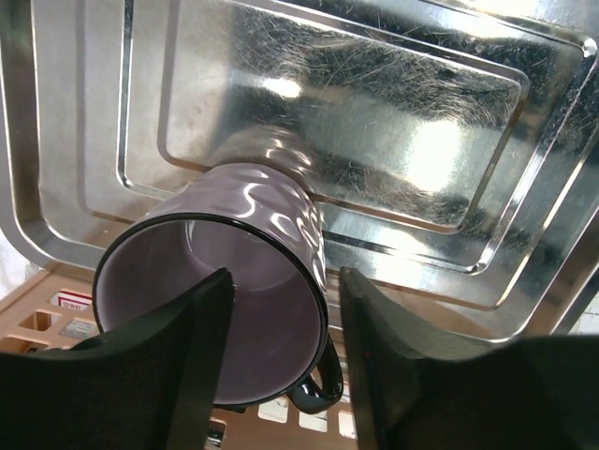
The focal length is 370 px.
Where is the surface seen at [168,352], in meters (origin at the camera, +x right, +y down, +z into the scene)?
(-0.028, 0.026, 0.077)

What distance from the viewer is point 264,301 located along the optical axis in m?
0.21

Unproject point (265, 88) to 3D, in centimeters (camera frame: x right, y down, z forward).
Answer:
(-1.9, -7.1, 18.5)

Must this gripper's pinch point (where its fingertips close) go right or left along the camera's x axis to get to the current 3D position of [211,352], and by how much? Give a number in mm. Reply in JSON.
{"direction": "left", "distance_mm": 21}

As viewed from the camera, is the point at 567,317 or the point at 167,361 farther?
the point at 567,317

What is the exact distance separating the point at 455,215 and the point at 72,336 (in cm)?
21.6

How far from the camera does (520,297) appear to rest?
226 mm

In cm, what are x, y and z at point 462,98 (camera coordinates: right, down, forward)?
(8.0, -6.5, 18.2)

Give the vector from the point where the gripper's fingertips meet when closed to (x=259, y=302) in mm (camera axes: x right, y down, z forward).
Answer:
(-17, 23, 61)

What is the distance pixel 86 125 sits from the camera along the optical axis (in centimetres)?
19.6

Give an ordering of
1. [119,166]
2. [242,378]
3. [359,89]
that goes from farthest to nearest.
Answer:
[119,166] → [359,89] → [242,378]

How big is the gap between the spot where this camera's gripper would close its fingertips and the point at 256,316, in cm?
5.7

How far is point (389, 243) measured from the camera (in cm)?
21.6

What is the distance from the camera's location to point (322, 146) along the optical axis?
19.5cm

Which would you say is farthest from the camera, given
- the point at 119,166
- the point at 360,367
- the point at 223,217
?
the point at 119,166

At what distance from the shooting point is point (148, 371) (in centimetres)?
6.7

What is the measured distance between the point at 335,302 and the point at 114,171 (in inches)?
5.98

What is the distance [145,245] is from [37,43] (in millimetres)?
125

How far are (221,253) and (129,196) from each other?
0.06 metres

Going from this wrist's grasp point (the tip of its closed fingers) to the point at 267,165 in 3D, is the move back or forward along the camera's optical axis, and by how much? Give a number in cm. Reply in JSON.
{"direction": "forward", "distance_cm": 5.2}

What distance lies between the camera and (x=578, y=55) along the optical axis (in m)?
0.17

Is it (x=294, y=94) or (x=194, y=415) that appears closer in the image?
(x=194, y=415)

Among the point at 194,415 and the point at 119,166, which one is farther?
the point at 119,166

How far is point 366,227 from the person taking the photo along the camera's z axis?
21.3cm

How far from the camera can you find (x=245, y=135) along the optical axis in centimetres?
19.5

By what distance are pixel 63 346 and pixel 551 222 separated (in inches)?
10.60

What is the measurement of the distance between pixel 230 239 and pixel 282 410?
0.10 meters
